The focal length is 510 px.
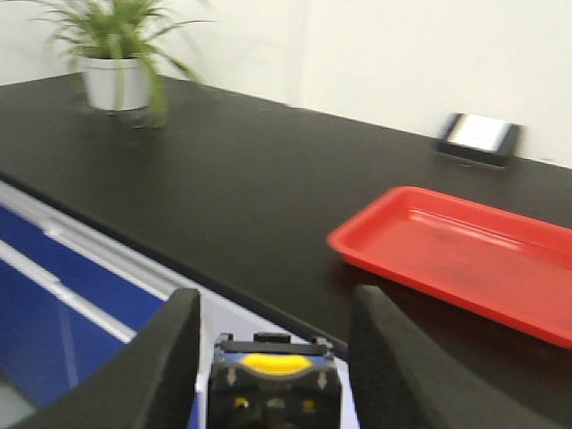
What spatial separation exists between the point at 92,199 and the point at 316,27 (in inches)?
29.32

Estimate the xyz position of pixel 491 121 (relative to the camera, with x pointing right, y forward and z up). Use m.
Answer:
(0.436, 1.100, 0.199)

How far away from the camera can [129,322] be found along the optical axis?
88.7cm

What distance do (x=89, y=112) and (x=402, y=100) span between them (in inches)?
30.63

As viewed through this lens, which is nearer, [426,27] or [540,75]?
[540,75]

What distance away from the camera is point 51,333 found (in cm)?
108.5

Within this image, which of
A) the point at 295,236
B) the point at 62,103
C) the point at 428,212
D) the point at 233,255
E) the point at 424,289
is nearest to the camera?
the point at 424,289

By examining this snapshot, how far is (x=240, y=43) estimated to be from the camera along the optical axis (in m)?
1.457

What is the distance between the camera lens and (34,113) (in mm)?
1270

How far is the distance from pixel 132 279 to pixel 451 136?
71.8cm

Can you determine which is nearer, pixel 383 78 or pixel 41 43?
pixel 383 78

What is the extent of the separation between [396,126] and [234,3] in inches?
22.81

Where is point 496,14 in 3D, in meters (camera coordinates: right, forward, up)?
(0.424, 1.039, 0.405)

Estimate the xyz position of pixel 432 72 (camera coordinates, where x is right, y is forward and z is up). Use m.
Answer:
(0.330, 1.160, 0.322)

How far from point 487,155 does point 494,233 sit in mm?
318

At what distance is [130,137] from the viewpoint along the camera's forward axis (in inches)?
44.66

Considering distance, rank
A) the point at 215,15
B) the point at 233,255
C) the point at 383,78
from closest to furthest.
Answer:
the point at 233,255
the point at 383,78
the point at 215,15

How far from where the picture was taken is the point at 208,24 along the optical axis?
150.3 centimetres

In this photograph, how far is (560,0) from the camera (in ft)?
3.169

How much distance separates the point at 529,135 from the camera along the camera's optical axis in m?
1.089

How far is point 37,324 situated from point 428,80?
3.338 feet

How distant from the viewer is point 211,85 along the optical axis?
158.1 centimetres

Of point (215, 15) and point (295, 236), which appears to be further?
point (215, 15)
